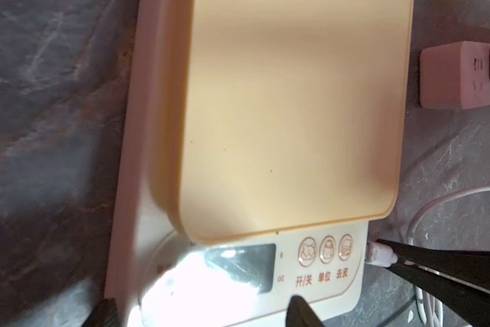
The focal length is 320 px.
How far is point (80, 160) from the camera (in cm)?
10.6
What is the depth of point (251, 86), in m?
0.105
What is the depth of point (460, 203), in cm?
29.8
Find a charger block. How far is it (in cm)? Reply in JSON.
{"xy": [457, 86], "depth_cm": 22.0}
